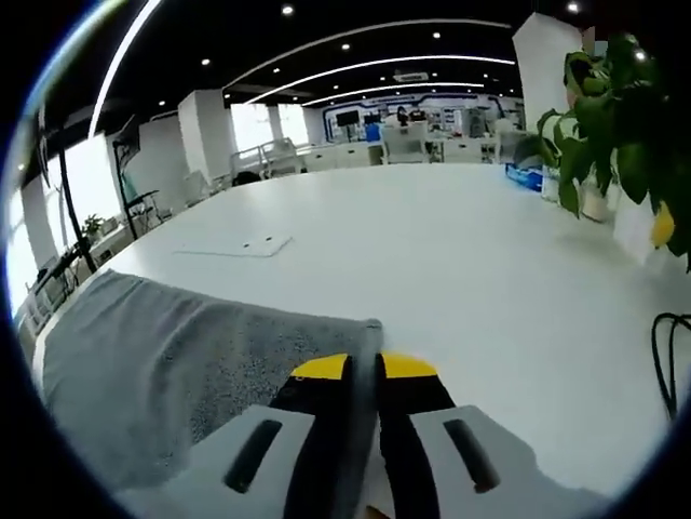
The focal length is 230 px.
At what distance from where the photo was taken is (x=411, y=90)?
5.06 m

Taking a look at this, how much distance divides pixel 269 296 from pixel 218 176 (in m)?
4.28

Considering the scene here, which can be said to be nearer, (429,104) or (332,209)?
(332,209)

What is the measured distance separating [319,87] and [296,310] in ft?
22.28

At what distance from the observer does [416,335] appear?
0.449 ft

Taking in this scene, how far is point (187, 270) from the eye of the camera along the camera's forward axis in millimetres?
258

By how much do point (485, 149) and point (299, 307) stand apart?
2.51 meters

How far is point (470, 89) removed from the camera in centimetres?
467.8

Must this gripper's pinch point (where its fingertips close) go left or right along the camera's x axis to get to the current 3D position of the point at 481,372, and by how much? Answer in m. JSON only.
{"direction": "right", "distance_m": 0.058}

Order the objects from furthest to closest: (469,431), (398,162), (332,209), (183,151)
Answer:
1. (183,151)
2. (398,162)
3. (332,209)
4. (469,431)

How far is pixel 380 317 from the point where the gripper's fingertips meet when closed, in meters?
0.03

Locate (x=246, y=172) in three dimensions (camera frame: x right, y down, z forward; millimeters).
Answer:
(-1266, -915, 2294)

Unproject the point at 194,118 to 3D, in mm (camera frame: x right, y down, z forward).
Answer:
(-3062, -2524, 2942)

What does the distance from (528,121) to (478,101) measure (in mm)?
3712

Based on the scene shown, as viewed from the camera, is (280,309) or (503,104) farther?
(503,104)

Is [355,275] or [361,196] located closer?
[355,275]

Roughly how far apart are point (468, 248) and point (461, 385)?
153mm

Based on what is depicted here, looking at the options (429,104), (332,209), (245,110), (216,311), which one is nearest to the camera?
(216,311)

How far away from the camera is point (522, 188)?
385 millimetres

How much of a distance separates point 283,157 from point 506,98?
255.79 inches

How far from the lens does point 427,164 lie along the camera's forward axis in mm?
671

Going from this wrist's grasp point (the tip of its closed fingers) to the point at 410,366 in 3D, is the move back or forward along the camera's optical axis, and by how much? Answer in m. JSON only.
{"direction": "back", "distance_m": 0.035}

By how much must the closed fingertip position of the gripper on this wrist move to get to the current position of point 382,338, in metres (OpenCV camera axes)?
(0.005, -0.001, 0.010)

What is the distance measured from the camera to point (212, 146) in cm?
339.2

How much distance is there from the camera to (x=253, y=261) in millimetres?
255

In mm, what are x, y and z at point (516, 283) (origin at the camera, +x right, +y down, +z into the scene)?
(134, 26, 159)

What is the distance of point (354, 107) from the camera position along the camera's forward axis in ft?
18.30
